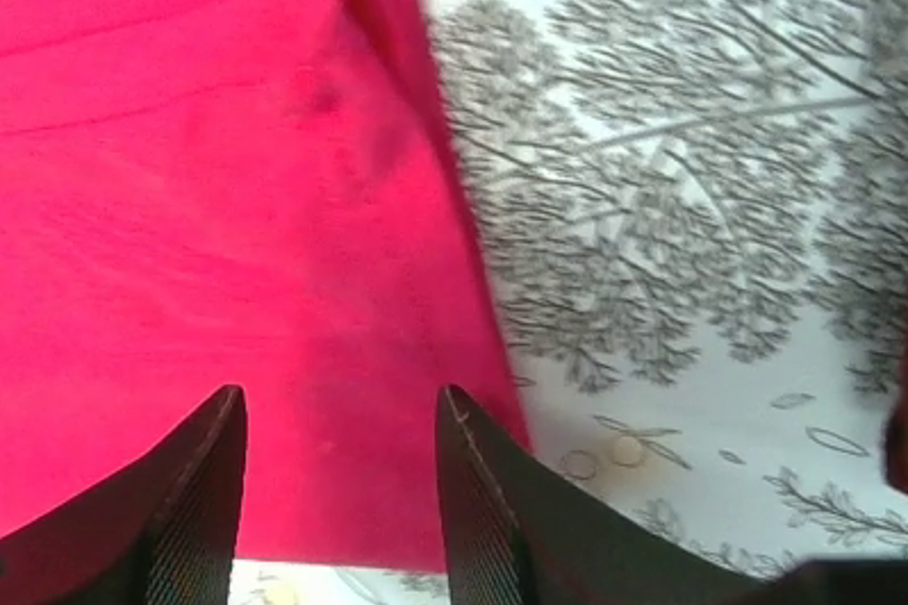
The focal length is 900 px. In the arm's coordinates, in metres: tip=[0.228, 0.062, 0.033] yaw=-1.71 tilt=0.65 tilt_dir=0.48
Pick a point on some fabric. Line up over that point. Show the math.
Fabric: at (35, 133)
Spot straight below the gripper: (388, 352)
Error right in the picture ~ -0.077 m
Error up in the picture ~ 0.036 m
Picture right, in the arm's axes = (cos(yaw), sin(yaw)) = (cos(-1.71), sin(-1.71)) = (-0.139, -0.990)
Picture up, in the arm's axes = (-sin(yaw), cos(yaw)) = (0.990, -0.139)
Move = error right * picture right + error up * picture up = -0.077 * (-0.139, -0.990) + 0.036 * (0.990, -0.139) = (0.046, 0.071) m
Goal = tip + move = (0.228, 0.062) + (0.046, 0.071) = (0.274, 0.133) m
Distance to move = sqrt(0.046**2 + 0.071**2) = 0.085 m
Lined up to begin with (within 0.02 m)? 0.085 >= 0.02, so no
